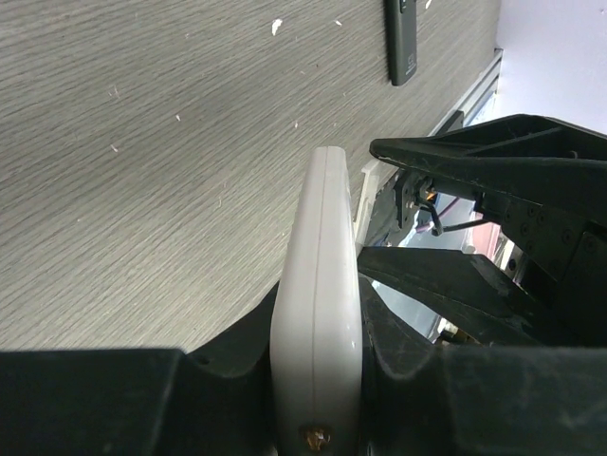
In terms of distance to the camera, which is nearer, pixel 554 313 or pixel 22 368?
pixel 22 368

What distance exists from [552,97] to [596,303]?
25.65 inches

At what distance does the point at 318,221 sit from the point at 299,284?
2.9cm

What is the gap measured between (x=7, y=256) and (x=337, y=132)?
22.8cm

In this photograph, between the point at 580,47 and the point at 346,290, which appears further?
the point at 580,47

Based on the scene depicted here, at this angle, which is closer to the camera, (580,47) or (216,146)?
(216,146)

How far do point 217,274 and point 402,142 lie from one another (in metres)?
0.141

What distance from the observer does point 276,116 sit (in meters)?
0.256

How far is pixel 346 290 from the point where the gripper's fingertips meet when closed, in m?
0.069

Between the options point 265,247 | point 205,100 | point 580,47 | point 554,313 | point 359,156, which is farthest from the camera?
point 580,47

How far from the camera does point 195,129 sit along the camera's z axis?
0.686 ft

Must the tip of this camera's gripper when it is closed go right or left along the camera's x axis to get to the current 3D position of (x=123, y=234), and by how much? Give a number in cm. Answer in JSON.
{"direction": "left", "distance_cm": 8.9}

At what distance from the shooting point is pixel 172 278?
0.226 meters

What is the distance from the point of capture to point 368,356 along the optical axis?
0.074 meters

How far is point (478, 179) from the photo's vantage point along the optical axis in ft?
0.492

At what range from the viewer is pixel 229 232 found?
0.826 feet

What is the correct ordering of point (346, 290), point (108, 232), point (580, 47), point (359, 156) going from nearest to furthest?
point (346, 290) → point (108, 232) → point (359, 156) → point (580, 47)

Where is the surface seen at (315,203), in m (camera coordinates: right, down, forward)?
(0.004, -0.007, 0.117)

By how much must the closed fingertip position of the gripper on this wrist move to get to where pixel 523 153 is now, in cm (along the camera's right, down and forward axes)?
(8.5, -5.0, 1.5)

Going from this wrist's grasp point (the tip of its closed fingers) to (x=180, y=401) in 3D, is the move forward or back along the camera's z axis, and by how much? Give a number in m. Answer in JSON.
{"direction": "back", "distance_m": 0.112}

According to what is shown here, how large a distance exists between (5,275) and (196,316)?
0.110 meters

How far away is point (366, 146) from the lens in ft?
1.205

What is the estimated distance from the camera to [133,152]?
0.609 feet

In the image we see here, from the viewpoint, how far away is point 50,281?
17.3 cm

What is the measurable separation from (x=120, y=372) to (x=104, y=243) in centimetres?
17.0

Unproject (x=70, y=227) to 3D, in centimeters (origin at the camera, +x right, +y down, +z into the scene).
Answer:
(-9.5, 0.0, 17.3)

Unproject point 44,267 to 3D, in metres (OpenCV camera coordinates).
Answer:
(-0.103, 0.016, 0.169)
